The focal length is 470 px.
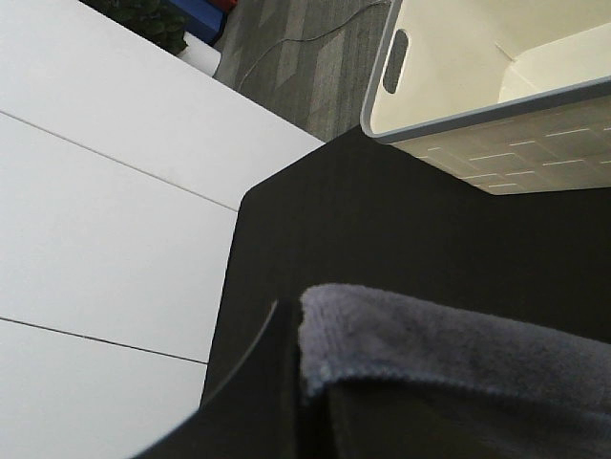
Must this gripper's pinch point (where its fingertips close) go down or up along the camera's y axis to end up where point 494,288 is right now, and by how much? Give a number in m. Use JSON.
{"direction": "down", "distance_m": 0.063}

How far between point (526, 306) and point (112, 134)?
96.1 centimetres

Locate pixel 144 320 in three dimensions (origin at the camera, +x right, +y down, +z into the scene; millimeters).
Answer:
(-345, 243, 1028)

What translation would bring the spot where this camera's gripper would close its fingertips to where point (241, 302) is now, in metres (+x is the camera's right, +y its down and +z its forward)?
(-0.139, 0.177, 0.930)

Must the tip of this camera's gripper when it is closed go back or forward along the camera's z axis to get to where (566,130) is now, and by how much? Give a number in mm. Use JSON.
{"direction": "forward", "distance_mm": 292}

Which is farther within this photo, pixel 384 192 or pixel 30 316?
pixel 30 316

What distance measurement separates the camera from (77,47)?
113.4 cm

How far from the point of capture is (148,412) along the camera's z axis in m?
0.974

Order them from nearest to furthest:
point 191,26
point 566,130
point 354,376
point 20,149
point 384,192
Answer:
point 354,376
point 566,130
point 384,192
point 20,149
point 191,26

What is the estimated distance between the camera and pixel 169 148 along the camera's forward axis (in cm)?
120.6

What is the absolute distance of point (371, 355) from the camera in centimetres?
8.9

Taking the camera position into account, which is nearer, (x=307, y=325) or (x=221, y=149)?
(x=307, y=325)

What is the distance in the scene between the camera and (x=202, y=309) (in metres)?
1.119

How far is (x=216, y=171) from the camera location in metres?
1.273

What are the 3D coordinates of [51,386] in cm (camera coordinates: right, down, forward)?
(-47.0, 33.1, 88.6)

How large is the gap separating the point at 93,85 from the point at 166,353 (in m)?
0.647

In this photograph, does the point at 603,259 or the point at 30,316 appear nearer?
the point at 603,259

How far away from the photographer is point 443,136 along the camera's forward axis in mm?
478

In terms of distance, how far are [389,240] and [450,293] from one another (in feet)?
0.494

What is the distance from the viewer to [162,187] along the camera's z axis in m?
1.159

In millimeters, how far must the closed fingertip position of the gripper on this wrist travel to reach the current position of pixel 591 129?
384

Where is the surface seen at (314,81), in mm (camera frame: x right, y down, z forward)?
(61, -709, 2637)

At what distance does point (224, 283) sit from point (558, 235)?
0.803 meters

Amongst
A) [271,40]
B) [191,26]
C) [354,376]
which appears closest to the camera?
[354,376]

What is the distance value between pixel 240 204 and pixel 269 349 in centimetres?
120.9

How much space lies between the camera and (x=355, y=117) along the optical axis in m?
2.179

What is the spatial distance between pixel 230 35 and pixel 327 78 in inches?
85.31
